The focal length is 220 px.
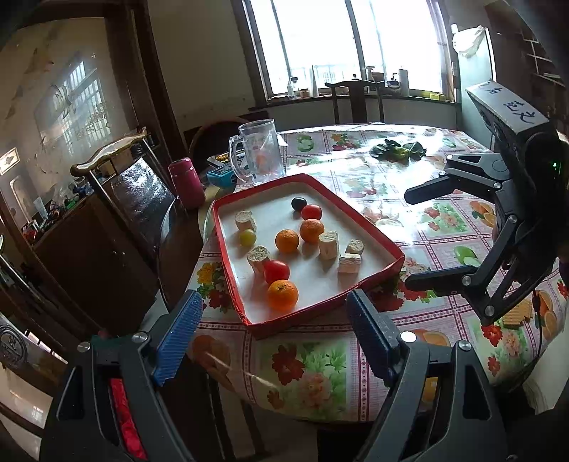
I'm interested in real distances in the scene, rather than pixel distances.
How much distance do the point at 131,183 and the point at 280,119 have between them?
1.394 m

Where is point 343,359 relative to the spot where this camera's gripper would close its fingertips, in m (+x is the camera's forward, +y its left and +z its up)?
(0.051, -0.069, -0.089)

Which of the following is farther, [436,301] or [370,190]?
[370,190]

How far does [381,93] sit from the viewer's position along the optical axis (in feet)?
4.420

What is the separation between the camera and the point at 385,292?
9.09 inches

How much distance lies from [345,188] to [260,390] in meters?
0.394

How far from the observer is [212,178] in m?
0.564

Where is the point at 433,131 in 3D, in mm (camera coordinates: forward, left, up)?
(571, -577, 367)

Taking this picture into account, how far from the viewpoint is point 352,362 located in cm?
17.7

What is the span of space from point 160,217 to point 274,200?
0.499m

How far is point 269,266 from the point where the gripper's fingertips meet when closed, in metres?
0.133

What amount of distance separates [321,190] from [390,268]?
22.2 cm

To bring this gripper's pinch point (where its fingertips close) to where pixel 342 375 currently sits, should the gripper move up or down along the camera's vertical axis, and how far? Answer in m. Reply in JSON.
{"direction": "down", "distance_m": 0.101}

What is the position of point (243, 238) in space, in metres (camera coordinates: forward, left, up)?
(0.336, 0.046, -0.008)

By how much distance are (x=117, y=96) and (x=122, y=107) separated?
0.365 ft

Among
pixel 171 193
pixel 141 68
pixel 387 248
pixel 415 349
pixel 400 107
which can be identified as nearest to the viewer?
pixel 415 349

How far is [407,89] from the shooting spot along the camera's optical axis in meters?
1.288

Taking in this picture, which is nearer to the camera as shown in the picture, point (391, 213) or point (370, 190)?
point (391, 213)

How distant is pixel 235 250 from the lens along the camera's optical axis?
0.343 meters

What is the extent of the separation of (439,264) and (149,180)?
86.9 centimetres

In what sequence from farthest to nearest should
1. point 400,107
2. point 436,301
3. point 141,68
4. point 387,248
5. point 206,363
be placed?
1. point 400,107
2. point 141,68
3. point 387,248
4. point 206,363
5. point 436,301

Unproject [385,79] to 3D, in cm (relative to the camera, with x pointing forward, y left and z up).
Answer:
(131.4, -93.7, 128.9)

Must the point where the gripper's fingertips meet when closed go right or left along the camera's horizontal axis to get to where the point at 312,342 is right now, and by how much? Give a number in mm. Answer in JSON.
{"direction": "right", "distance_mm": 41}

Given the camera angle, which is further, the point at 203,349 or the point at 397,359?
the point at 203,349

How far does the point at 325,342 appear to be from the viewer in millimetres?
202

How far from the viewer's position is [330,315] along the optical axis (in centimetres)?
22.6

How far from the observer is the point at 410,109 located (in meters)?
1.333
